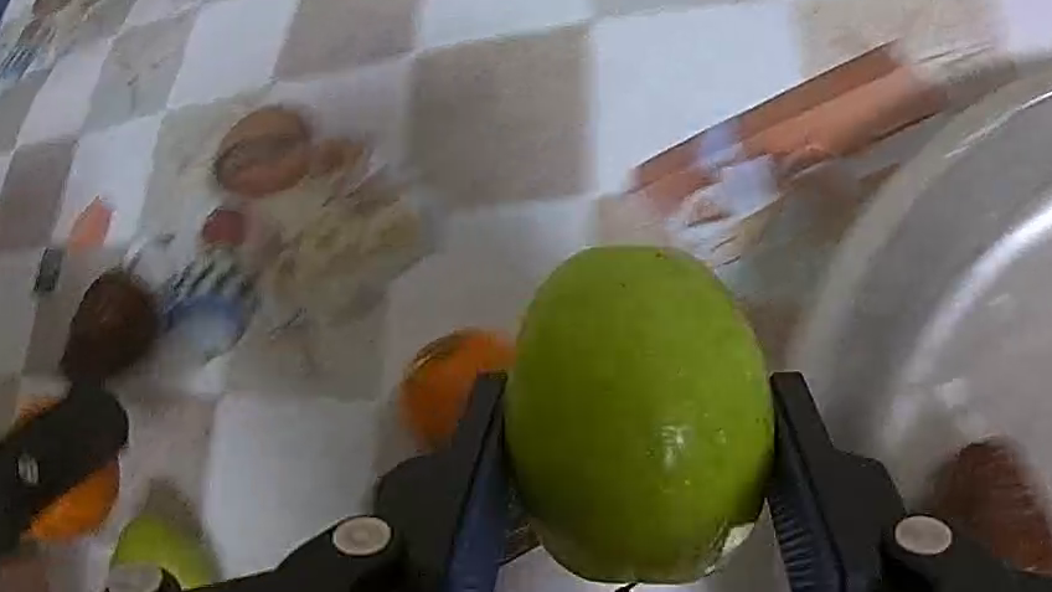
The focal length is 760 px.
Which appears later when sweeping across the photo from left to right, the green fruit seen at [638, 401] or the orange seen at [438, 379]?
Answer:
the green fruit
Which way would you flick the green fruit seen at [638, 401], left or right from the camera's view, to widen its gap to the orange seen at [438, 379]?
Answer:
right
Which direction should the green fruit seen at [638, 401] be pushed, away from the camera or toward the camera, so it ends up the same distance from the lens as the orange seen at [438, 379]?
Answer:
away from the camera
